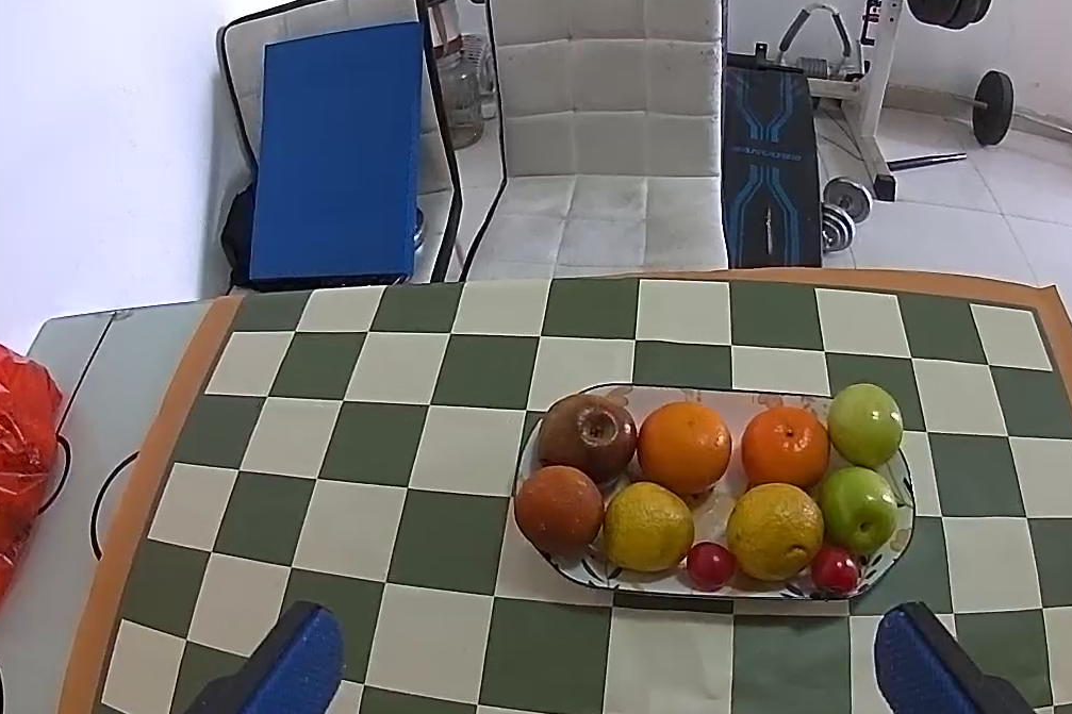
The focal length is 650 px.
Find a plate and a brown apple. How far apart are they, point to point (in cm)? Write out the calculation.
Plate: pixel (734, 405), depth: about 47.5 cm
Brown apple: pixel (586, 429), depth: about 42.0 cm
Gap across the image: about 10.8 cm
Depth gap = 47.5 - 42.0 = 5.5 cm
Distance = sqrt(gap across the image^2 + depth gap^2) = sqrt(10.8^2 + 5.5^2) = 12.1 cm
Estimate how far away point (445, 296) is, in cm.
58.1
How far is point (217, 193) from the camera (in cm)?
100.1
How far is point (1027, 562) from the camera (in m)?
0.412
